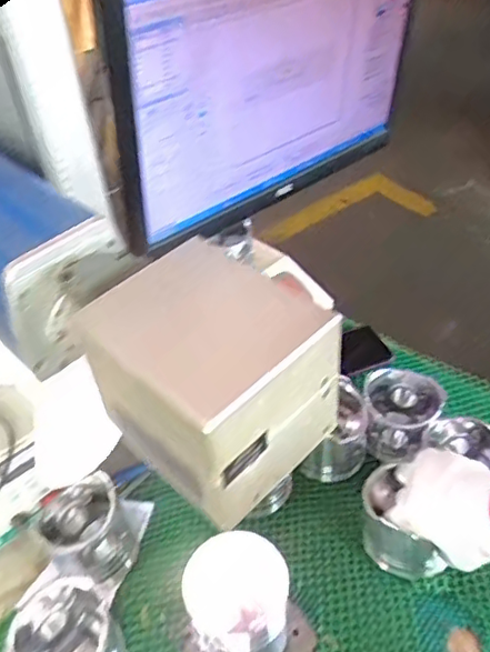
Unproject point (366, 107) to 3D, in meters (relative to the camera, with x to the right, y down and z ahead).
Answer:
(0.158, -0.285, 0.812)

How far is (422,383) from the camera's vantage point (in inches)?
30.02

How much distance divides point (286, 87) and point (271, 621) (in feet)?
1.787

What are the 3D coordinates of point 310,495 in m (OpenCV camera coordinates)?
(0.075, 0.194, 0.739)

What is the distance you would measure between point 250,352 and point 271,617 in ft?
1.086

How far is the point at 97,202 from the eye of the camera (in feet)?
1.894

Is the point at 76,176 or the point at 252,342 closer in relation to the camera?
the point at 252,342

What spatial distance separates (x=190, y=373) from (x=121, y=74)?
0.327 meters

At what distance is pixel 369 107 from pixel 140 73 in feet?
1.235

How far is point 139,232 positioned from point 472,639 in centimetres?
51.0

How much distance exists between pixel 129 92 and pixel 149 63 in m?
0.031

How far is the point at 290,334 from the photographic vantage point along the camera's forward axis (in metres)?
0.336

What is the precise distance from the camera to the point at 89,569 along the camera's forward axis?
2.119 feet

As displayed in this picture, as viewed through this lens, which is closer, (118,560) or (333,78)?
(118,560)

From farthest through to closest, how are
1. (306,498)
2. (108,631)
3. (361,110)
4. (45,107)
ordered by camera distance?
1. (361,110)
2. (306,498)
3. (108,631)
4. (45,107)

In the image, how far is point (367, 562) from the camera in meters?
0.674

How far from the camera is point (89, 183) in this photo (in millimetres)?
566

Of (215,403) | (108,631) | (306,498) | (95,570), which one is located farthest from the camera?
(306,498)

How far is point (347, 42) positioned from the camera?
0.720m

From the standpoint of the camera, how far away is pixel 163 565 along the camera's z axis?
26.66 inches

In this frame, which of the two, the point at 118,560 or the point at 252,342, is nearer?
the point at 252,342

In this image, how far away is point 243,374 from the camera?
339 millimetres

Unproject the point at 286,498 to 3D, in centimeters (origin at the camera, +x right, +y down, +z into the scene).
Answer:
(4.7, 19.5, 73.5)
